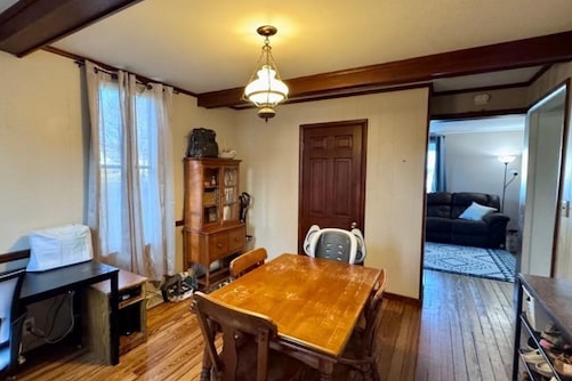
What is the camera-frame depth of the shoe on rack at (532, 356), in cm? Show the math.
Edge pixels: (521, 356), (543, 356)
True span parallel to the image plane ~ 11.7 cm
Apparent span = 543 - 521 = 22 px
Focal length ~ 310 px
Depth = focal length * true span / apparent span = 310 * 11.7 / 22 = 164.9 cm
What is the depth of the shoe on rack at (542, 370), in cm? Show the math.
Edge pixels: (529, 361), (551, 377)
True span parallel to the image plane ~ 13.2 cm
Apparent span = sqrt((551 - 529)**2 + (377 - 361)**2) = 27 px
Depth = focal length * true span / apparent span = 310 * 13.2 / 27 = 151.6 cm
